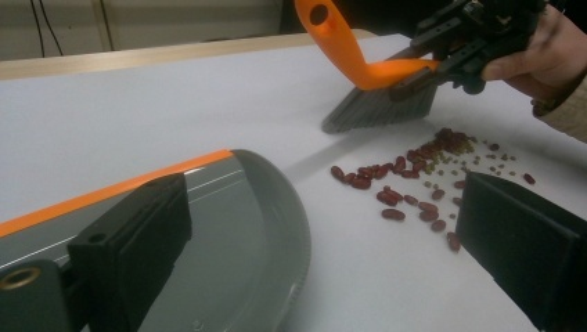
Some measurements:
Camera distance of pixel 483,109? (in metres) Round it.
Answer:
About 0.42 m
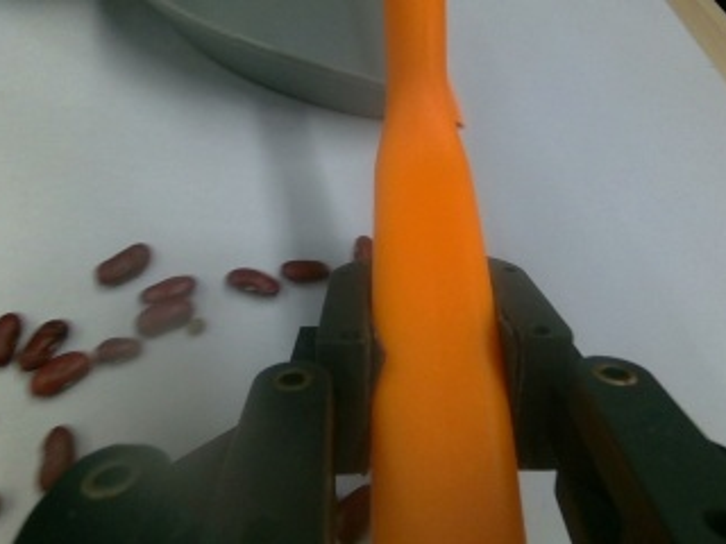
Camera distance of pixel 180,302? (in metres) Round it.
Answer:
About 0.15 m
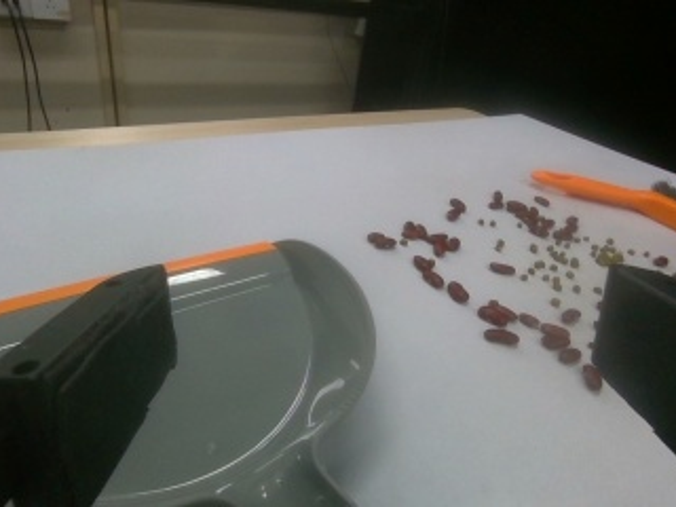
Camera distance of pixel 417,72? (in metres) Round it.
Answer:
About 1.52 m
